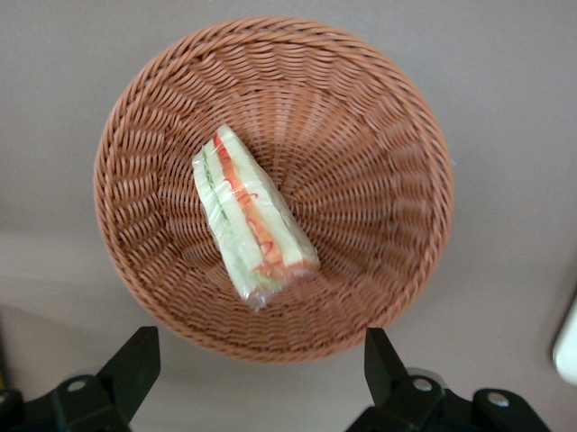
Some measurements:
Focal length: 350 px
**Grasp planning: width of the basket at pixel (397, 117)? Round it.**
29 cm

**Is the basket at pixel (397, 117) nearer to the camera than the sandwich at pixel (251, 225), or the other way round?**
The sandwich

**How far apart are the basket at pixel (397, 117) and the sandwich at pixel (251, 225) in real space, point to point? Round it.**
14 cm

